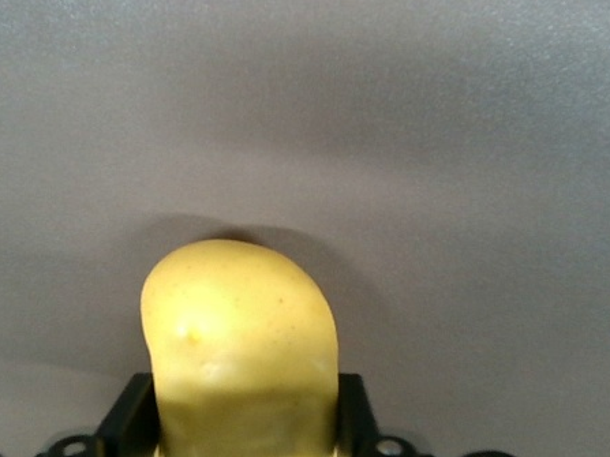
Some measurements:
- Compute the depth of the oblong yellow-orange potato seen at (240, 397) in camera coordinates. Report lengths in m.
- Roughly 0.134 m.
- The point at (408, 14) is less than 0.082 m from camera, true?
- Nope.
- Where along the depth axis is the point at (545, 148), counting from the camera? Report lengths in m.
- Roughly 0.155 m.
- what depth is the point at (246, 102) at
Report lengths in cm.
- Roughly 14.8 cm.
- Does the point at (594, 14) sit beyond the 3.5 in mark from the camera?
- Yep.
